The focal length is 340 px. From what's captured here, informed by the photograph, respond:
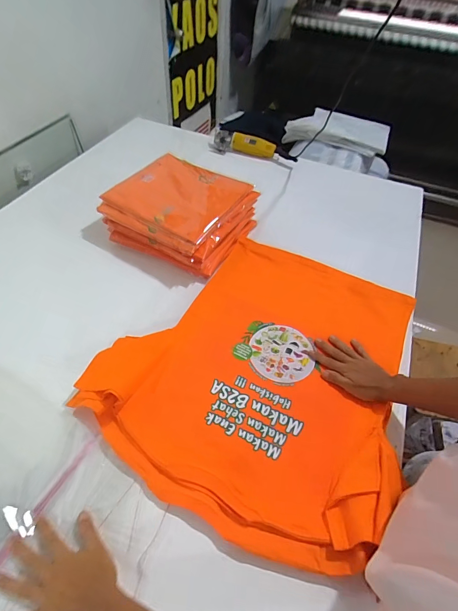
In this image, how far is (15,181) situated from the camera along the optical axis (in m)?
1.29

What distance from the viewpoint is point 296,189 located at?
143.0cm

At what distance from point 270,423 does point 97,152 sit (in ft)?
3.82

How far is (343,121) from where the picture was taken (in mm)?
1409

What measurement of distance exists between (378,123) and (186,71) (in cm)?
131.7

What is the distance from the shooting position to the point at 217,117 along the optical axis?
8.408 ft

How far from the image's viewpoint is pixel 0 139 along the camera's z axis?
4.022 ft

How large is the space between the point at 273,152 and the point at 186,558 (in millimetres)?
1292

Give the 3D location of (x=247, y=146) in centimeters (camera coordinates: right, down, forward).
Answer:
(7.1, -62.5, 133.5)

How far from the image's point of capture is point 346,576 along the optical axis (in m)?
0.50

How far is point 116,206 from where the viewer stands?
3.061 feet

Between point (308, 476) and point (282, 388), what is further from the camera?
point (282, 388)

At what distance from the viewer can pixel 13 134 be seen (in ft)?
4.14

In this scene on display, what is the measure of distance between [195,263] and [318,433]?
499 mm

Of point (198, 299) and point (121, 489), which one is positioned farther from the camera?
point (198, 299)

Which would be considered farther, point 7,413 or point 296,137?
point 296,137

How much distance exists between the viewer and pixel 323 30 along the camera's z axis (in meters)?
1.99

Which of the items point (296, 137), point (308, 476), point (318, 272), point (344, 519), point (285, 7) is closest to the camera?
point (344, 519)

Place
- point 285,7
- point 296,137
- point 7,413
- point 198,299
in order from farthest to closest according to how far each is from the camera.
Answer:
point 285,7
point 296,137
point 198,299
point 7,413

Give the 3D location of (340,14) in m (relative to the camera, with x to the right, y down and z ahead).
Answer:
(0.601, -1.564, 1.820)

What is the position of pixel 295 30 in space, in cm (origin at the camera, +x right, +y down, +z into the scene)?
(41.5, -171.9, 211.6)

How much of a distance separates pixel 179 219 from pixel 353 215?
104.5cm

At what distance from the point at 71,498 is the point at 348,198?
1.48 meters
